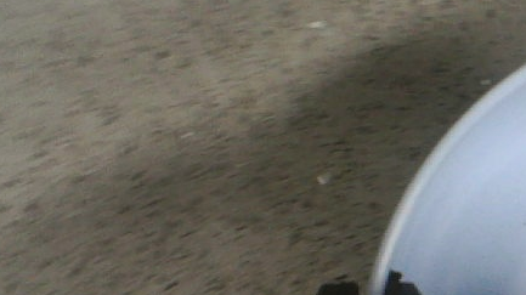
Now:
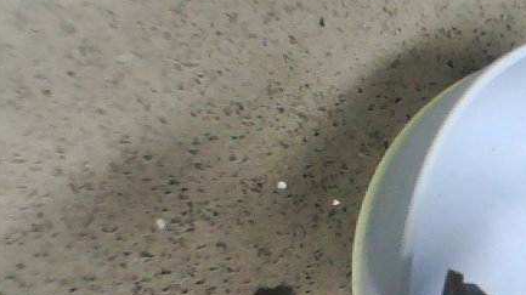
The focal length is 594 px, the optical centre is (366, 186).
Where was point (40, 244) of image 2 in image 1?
[222, 182]
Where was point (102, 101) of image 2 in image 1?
[289, 61]
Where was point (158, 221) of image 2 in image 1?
[325, 175]
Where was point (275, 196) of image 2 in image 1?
hidden
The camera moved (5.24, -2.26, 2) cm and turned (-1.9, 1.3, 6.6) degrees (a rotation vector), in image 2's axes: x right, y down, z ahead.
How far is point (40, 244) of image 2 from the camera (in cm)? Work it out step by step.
Match in image 1: (222, 182)
Lens distortion: small
Corrected for the turn = (222, 182) rotated by (1.9, -1.3, -6.6) degrees = (207, 180)
Parallax in x = 207 - 40 = 167 px
Pixels from centre = 207 - 366 = -159 px
Depth = (focal length · move right - pixels from centre · move ahead) / parallax = (594 · 5.24 - (-159) · 2) / 167 = (3112.56 - (-318)) / 167 = 3430.56 / 167 = 20.5 cm
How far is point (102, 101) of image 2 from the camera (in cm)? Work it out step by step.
Match in image 1: (289, 61)
Lens distortion: small
Corrected for the turn = (289, 61) rotated by (1.9, -1.3, -6.6) degrees = (259, 50)
Parallax in x = 259 - 102 = 157 px
Pixels from centre = 259 - 366 = -107 px
Depth = (focal length · move right - pixels from centre · move ahead) / parallax = (594 · 5.24 - (-107) · 2) / 157 = (3112.56 - (-214)) / 157 = 3326.56 / 157 = 21.2 cm
